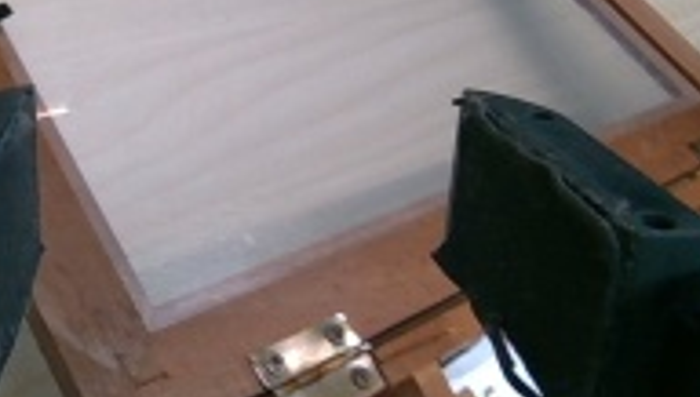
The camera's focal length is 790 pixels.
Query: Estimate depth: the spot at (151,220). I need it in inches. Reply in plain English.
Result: Around 7.8 inches.
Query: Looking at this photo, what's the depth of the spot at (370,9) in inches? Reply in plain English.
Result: Roughly 11.2 inches.
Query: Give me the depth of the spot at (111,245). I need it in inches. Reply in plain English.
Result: The spot at (111,245) sits about 5.8 inches away.
